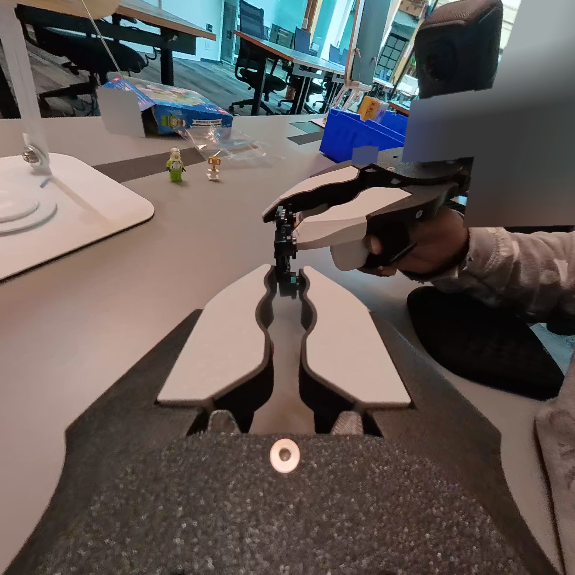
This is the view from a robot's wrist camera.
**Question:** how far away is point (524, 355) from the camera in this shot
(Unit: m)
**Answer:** The estimated depth of point (524, 355) from the camera is 0.281 metres.

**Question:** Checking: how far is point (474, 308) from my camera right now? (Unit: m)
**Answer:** Point (474, 308) is at a depth of 0.319 metres.

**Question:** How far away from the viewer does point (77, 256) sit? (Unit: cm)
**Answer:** The distance between the lens and point (77, 256) is 22.1 centimetres.

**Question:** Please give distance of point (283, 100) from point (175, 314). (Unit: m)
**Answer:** Between point (283, 100) and point (175, 314), the distance is 4.981 metres.

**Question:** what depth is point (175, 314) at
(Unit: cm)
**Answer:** The range from the camera to point (175, 314) is 21.2 centimetres.

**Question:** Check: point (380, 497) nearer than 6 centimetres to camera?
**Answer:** yes

